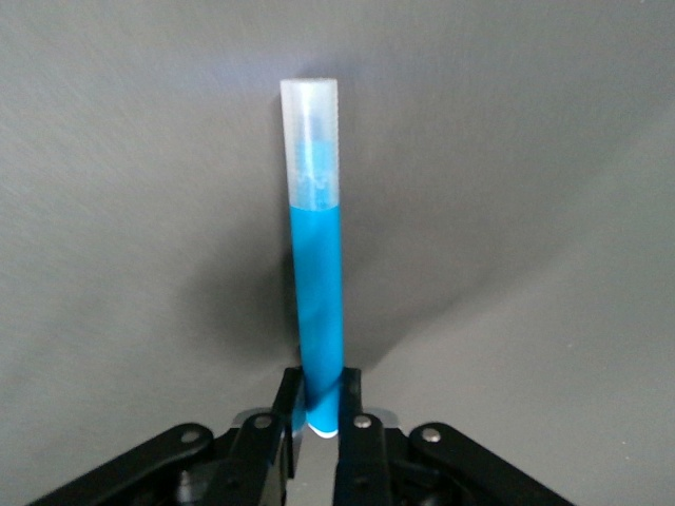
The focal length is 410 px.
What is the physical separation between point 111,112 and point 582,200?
6.82 inches

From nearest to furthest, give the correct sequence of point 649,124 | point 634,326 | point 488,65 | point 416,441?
point 416,441 < point 488,65 < point 649,124 < point 634,326

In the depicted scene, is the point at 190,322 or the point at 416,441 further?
the point at 190,322

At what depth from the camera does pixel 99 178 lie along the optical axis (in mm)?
117

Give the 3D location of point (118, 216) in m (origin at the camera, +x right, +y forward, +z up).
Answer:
(-0.067, 0.123, 0.011)

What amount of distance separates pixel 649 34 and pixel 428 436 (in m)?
0.15

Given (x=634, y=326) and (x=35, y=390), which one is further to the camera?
(x=634, y=326)

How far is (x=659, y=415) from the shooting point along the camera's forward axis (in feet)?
0.86

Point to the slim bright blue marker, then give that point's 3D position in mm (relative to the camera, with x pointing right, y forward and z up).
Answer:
[315, 307], at (-8, 133, -17)

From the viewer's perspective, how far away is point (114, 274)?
5.12 inches

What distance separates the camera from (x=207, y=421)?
167mm

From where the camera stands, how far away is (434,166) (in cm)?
14.3

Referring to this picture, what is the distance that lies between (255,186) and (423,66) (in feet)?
0.21

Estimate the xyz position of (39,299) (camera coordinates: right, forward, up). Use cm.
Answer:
(-9.5, 12.7, -1.4)

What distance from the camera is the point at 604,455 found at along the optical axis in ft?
0.88

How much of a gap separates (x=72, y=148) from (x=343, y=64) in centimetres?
8.0

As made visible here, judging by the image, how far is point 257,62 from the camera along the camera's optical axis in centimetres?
11.4

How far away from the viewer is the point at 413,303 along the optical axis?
16.8 centimetres
